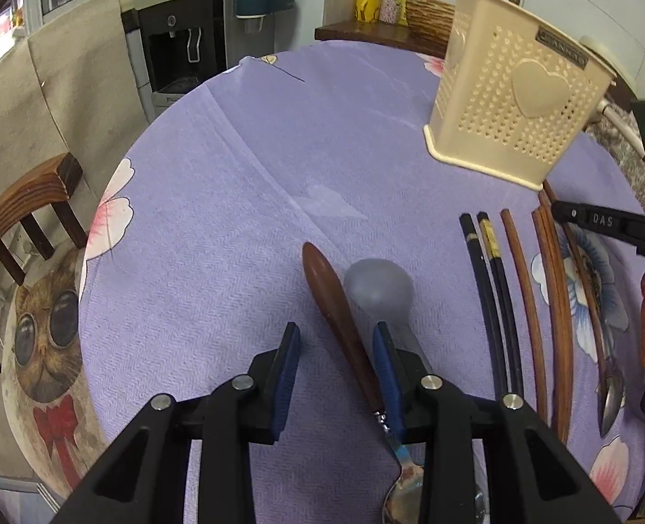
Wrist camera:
> Compute the depth of the wooden-handled spoon at pixel [335, 309] in camera coordinates. Measure in inches. Reply in plain English.
Depth: 5.2 inches.
> Tell me how far into the scene the cream perforated utensil holder at pixel [512, 101] sits, measured from the camera. Measure in inches. Reply in plain English.
I'd say 5.8 inches.
> How far does the surface at [231, 313] lie from the point of view of this shot? Measure in inches. Reply in plain English.
Close to 5.3 inches.
> farther from camera: the grey plastic spoon at pixel [381, 287] than the purple tablecloth at pixel [254, 182]? Return a boolean.
False
> Give me the depth of the surface at [201, 79]. Measure in inches. Reply in plain English.
Its depth is about 23.6 inches.
> How far does the grey plastic spoon at pixel [381, 287] sit from the purple tablecloth at pixel [254, 182]? Measure in inches. Reply in plain English.
My estimate is 4.4 inches.
> depth of the surface at [427, 183]
Measure in inches. Reply in plain English.
Looks like 7.7 inches.
